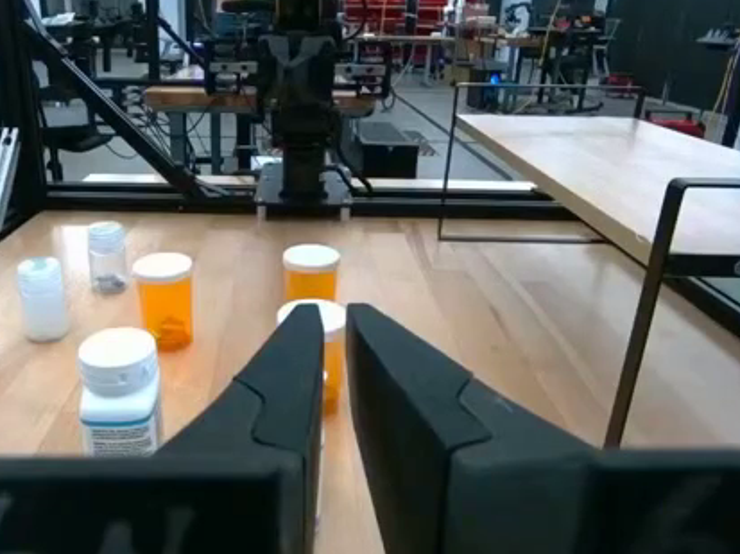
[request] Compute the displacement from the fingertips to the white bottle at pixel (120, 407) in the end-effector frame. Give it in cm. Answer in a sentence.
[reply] Along the gripper's own axes, the white bottle at pixel (120, 407) is offset from the fingertips by 9.4 cm left, 12.4 cm down and 14.2 cm forward.
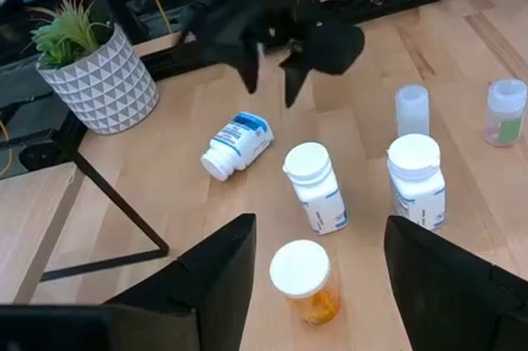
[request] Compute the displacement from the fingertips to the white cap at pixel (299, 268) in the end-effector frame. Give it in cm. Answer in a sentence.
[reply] Along the gripper's own axes, the white cap at pixel (299, 268) is offset from the fingertips by 0.2 cm left, 11.3 cm down and 14.7 cm forward.
